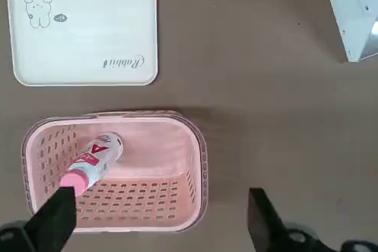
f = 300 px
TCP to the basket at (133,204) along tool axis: 14.8 inches
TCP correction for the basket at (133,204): Left 3.3 inches and down 8.1 inches
